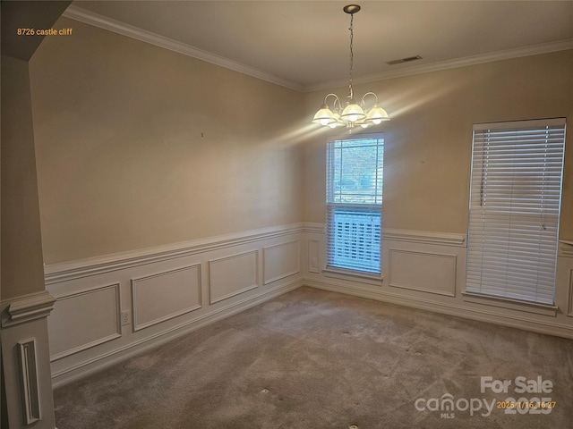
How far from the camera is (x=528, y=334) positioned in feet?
11.7

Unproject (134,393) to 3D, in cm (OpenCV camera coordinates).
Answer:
(-109, 128, 261)

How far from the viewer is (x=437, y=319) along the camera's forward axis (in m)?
3.96

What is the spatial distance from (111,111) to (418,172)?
3.22 meters

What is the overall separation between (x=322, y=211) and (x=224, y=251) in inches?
64.1

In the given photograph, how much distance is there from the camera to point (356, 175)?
15.3 feet

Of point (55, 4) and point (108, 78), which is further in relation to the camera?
point (108, 78)

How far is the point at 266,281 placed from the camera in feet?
15.0

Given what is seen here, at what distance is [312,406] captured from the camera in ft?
8.06

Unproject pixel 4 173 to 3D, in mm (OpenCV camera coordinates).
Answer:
(-1309, -189, 1693)

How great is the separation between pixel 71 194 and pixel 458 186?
370 centimetres

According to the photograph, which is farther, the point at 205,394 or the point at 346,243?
the point at 346,243

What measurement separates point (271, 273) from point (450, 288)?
2121 millimetres

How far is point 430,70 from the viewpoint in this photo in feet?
13.3

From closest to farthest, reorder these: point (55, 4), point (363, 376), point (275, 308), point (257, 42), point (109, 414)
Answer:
point (55, 4) → point (109, 414) → point (363, 376) → point (257, 42) → point (275, 308)

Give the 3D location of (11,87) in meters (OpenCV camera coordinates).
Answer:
(-1.28, -0.59, 1.69)

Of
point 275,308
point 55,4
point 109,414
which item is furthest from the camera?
point 275,308

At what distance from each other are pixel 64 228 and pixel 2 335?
1096mm

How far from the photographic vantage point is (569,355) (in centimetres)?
314

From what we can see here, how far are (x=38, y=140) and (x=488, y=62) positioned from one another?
161 inches

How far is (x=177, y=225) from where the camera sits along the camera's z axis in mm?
3463

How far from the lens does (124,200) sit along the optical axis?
9.98 feet

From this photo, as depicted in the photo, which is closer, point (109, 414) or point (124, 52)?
point (109, 414)
